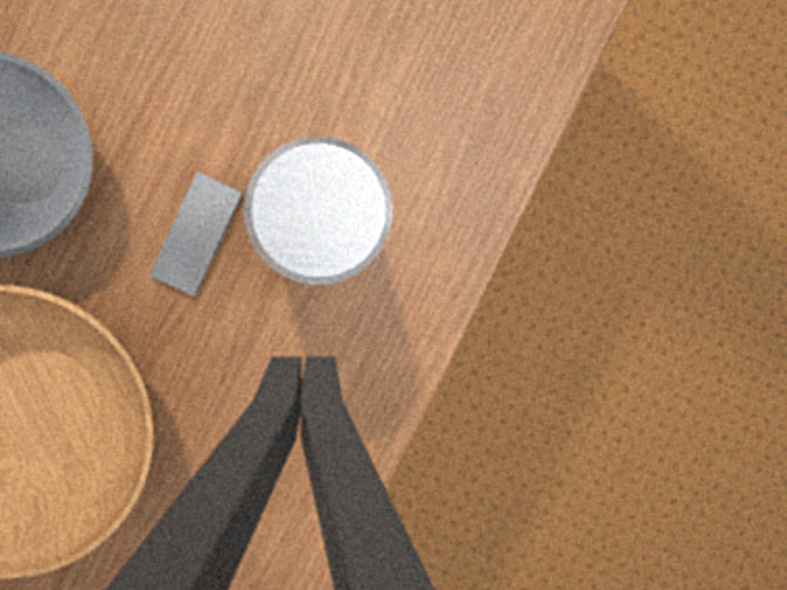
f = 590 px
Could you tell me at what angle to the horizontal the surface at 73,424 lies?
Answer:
About 0 deg.
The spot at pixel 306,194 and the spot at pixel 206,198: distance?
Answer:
About 0.133 m.
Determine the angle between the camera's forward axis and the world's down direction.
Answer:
About 10 deg.
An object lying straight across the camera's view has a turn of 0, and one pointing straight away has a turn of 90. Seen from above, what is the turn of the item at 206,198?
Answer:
About 64 deg.
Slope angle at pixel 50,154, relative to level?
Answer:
About 1 deg.
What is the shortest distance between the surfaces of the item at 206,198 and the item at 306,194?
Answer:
About 0.018 m.
